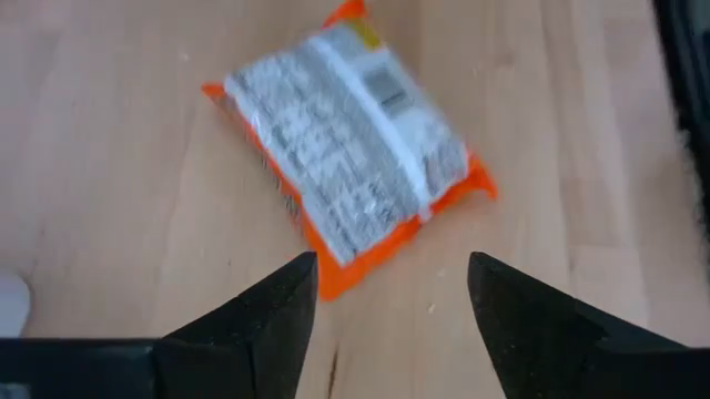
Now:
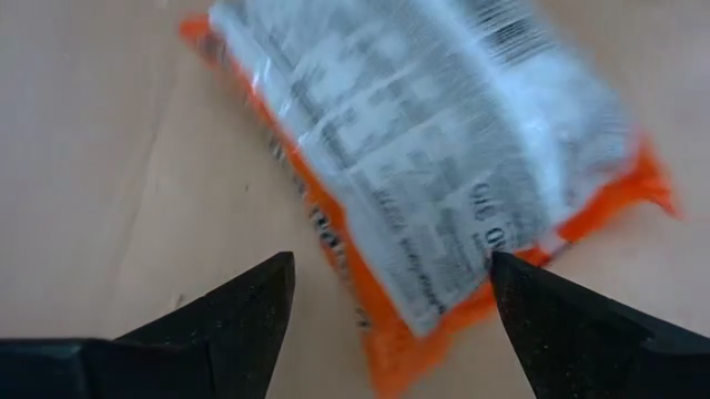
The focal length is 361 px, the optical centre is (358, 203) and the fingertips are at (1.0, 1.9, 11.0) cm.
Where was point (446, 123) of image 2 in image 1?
[355, 151]
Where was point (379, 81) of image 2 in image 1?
[320, 128]
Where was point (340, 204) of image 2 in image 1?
[298, 193]
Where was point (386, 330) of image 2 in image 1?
[324, 262]
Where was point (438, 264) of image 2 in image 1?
[353, 226]
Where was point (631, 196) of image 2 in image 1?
[471, 186]
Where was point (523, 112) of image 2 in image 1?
[401, 143]
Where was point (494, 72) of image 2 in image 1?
[384, 121]
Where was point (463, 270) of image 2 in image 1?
[367, 234]
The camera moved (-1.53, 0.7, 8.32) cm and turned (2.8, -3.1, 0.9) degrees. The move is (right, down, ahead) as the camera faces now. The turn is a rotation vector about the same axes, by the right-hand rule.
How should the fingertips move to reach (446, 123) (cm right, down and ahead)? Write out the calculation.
Same point in image 1: (355, 151)
Lens distortion: small
With the camera's turn undone = (355, 151) rotated by (-2.8, 3.1, -0.9) degrees = (374, 169)
Disparity in x = 374 - 446 = -72 px
Pixels from centre = 374 - 358 = 16 px
Depth = (focal length * move right - pixels from centre * move ahead) / disparity = (361 * (-1.53) - 16 * 8.32) / (-72) = (-552.33 - 133.12) / (-72) = -685.45 / (-72) = 9.5 cm
Right of the camera = (x - centre x) * depth / focal length = (446 - 358) * 9.5 / 361 = 2.3 cm
Down from the camera = (y - centre y) * depth / focal length = (123 - 203) * 9.5 / 361 = -2.1 cm
From the fingertips = (right, down, depth) - fingertips = (2.3, -2.1, 9.5) - (1.0, 1.9, 11.0) = (1.3, -4.0, -1.5) cm
Between the fingers? no
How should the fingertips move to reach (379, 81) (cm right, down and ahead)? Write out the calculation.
Same point in image 1: (320, 128)
Lens distortion: small
With the camera's turn undone = (320, 128) rotated by (-2.8, 3.1, -0.9) degrees = (339, 147)
Disparity in y = 147 - 81 = 66 px
Pixels from centre = 147 - 203 = -56 px
Depth = (focal length * move down - pixels from centre * move ahead) / disparity = (361 * 0.7 - (-56) * 8.32) / 66 = (252.7 - (-465.92)) / 66 = 718.62 / 66 = 10.9 cm
Right of the camera = (x - centre x) * depth / focal length = (379 - 358) * 10.9 / 361 = 0.6 cm
Down from the camera = (y - centre y) * depth / focal length = (81 - 203) * 10.9 / 361 = -3.7 cm
From the fingertips = (right, down, depth) - fingertips = (0.6, -3.7, 10.9) - (1.0, 1.9, 11.0) = (-0.4, -5.6, -0.1) cm
Between the fingers? no
